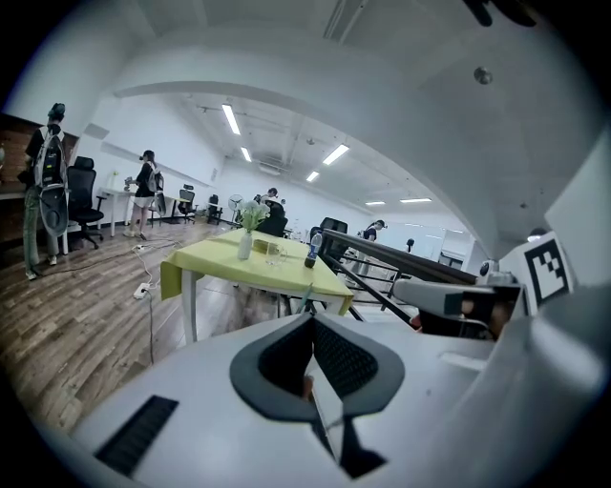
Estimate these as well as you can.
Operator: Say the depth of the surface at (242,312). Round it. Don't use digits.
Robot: one hundred forty centimetres
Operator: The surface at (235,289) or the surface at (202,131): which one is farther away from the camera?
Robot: the surface at (202,131)
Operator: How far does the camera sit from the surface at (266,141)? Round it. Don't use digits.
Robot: four hundred eighty-seven centimetres
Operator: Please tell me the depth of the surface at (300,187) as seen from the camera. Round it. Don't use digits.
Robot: six hundred seventy-five centimetres
